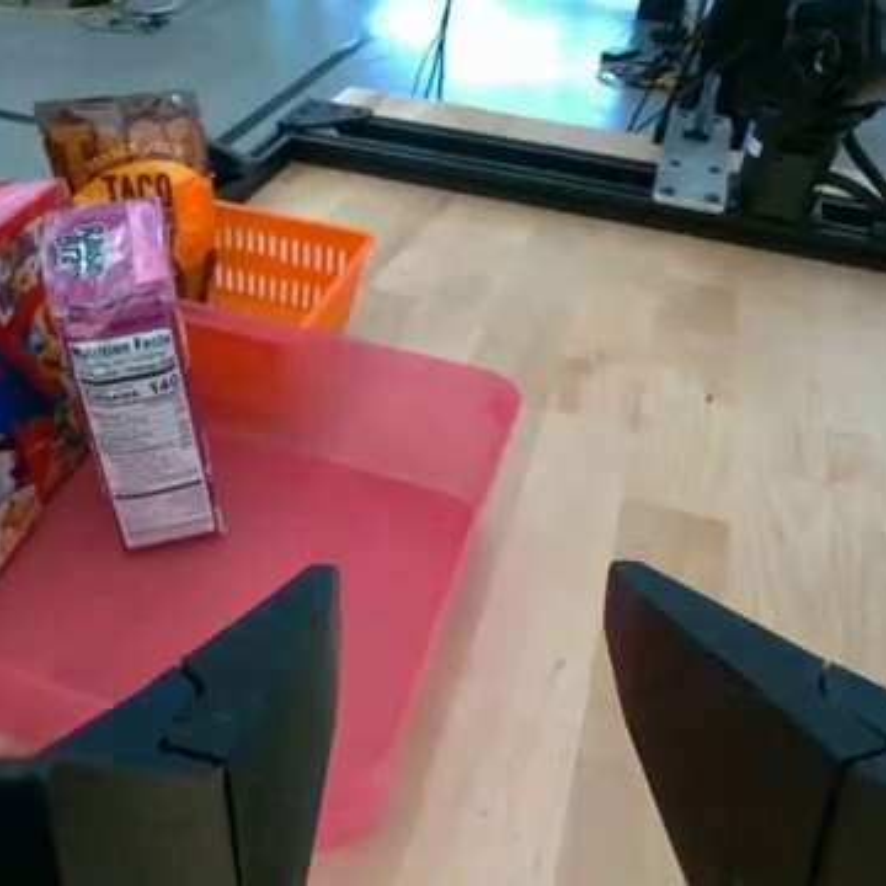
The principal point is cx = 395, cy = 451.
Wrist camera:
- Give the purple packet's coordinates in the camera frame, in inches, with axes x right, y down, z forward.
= (-3.5, -1.0, 10.3)
